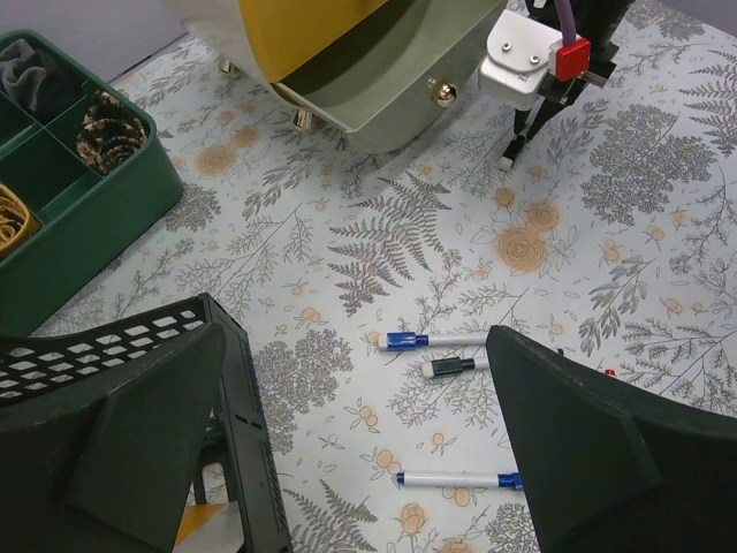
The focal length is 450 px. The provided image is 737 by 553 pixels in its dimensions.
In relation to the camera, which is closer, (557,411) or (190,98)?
(557,411)

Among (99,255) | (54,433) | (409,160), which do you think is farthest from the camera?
(409,160)

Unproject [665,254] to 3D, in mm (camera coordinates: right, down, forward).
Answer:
(266, -23, 389)

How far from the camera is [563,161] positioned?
43.5 cm

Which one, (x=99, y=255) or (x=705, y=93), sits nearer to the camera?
(x=99, y=255)

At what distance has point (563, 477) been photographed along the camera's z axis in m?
0.096

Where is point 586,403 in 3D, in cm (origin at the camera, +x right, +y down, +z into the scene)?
(4.4, 2.4, 8.6)

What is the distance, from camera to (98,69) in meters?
0.530

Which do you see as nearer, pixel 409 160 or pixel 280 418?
pixel 280 418

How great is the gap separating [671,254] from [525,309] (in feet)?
0.464

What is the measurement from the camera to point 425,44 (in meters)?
0.460

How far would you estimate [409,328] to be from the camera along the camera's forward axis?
1.233ft

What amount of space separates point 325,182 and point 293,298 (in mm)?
124

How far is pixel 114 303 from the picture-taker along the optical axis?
404 millimetres

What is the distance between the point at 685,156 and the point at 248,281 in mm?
431

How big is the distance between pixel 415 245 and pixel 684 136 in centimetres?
29.3

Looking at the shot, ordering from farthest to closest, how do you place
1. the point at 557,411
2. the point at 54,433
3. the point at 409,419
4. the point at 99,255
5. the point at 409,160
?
the point at 409,160, the point at 99,255, the point at 409,419, the point at 557,411, the point at 54,433

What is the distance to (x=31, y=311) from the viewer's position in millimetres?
377

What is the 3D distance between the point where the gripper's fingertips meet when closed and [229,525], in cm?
20.3

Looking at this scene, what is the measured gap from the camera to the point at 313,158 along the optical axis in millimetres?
457

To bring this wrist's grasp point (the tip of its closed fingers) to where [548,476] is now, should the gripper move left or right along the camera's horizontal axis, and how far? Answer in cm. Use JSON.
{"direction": "right", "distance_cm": 4.5}

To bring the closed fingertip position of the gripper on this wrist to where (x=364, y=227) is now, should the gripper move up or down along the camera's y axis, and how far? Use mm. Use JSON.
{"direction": "up", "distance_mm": 67}

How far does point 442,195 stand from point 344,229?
0.099 m

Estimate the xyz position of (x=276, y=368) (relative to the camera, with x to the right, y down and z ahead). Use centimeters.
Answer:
(-6.8, 7.1, 37.0)

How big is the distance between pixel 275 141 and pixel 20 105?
0.238 m

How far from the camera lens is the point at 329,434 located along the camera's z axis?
345mm

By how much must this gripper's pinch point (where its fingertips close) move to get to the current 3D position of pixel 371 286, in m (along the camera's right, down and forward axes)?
(0.012, -0.013, 0.245)
